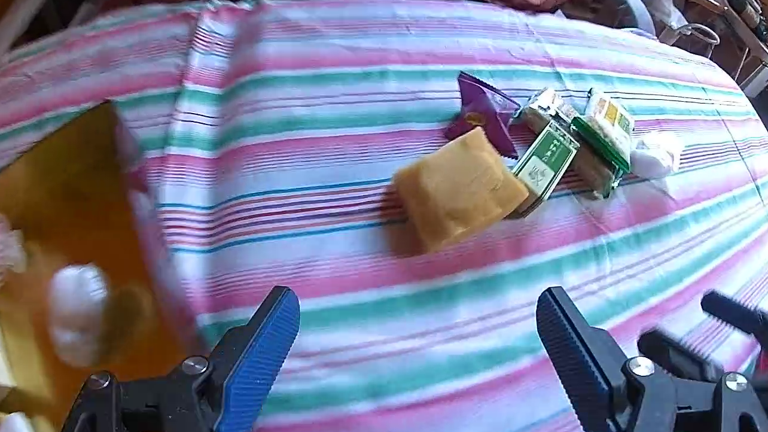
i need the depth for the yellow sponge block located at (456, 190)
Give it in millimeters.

219 millimeters

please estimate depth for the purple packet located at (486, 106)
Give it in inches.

10.1 inches

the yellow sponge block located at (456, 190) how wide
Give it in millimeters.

68 millimeters

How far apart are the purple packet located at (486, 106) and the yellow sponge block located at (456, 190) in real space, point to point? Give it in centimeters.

7.5 centimeters

